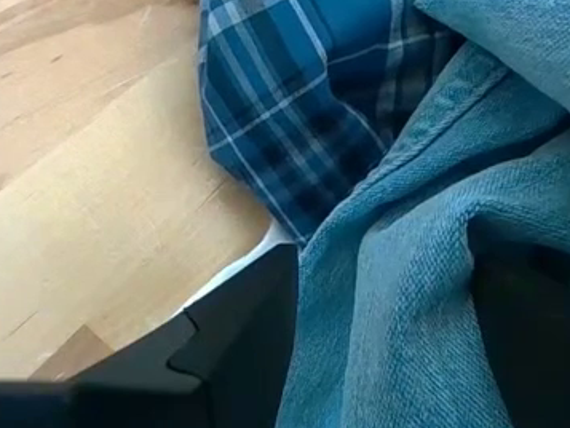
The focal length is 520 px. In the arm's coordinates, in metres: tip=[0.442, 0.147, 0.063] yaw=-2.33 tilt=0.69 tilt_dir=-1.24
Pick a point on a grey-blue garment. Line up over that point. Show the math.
Grey-blue garment: at (494, 197)
Spot straight below the gripper: (385, 285)
Gap right in the picture ≈ 0.018 m
Gap up in the picture ≈ 0.017 m
Picture right, in the arm's axes = (cos(yaw), sin(yaw)) = (cos(-2.33), sin(-2.33)) = (-0.688, -0.725)
Picture up, in the arm's axes = (-sin(yaw), cos(yaw)) = (0.725, -0.688)
Move = gap right × picture right + gap up × picture up = 0.018 × (-0.688, -0.725) + 0.017 × (0.725, -0.688) = (0.000, -0.025) m
Goal = tip + move = (0.442, 0.147) + (0.000, -0.025) = (0.442, 0.122) m
Distance to move = √(0.000² + (-0.025)²) = 0.025 m
Lined up before moving (within 0.02 m)? 0.025 ≥ 0.02, so no
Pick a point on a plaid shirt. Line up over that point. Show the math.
Plaid shirt: at (304, 55)
Spot straight below the gripper: (385, 285)
Gap right in the picture ≈ -0.014 m
Gap up in the picture ≈ 0.060 m
Picture right, in the arm's axes = (cos(yaw), sin(yaw)) = (cos(-2.33), sin(-2.33)) = (-0.688, -0.725)
Picture up, in the arm's axes = (-sin(yaw), cos(yaw)) = (0.725, -0.688)
Move = gap right × picture right + gap up × picture up = -0.014 × (-0.688, -0.725) + 0.060 × (0.725, -0.688) = (0.053, -0.031) m
Goal = tip + move = (0.442, 0.147) + (0.053, -0.031) = (0.495, 0.116) m
Distance to move = √(0.053² + (-0.031)²) = 0.061 m
Lined up before moving (within 0.02 m)? 0.061 ≥ 0.02, so no
